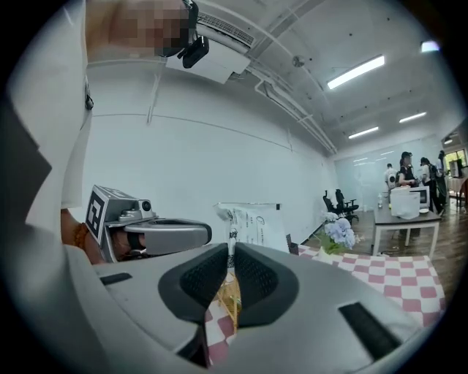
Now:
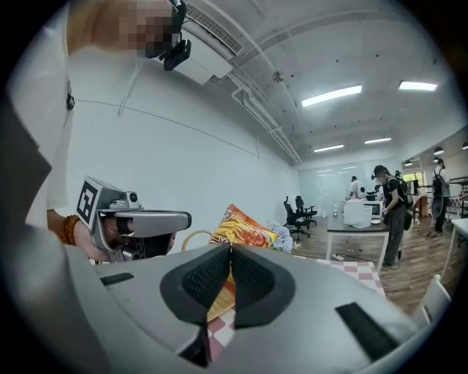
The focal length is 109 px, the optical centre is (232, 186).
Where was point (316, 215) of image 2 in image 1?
[357, 210]
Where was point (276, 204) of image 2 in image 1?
[314, 200]
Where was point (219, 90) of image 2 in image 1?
[241, 86]
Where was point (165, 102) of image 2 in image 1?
[191, 105]
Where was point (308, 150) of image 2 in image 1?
[343, 136]
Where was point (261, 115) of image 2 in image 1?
[288, 104]
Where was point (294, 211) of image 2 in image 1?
[335, 206]
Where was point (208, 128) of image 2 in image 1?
[237, 125]
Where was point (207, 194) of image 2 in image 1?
[243, 192]
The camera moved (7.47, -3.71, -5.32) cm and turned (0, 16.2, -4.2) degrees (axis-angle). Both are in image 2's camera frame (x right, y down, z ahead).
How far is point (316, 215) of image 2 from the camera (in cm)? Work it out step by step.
Same point in image 1: (357, 210)
Lens distortion: too large to triangulate
Depth ≈ 387.9 cm
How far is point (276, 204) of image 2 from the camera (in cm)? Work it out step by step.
Same point in image 1: (314, 200)
Lens distortion: too large to triangulate
Depth ≈ 295.1 cm
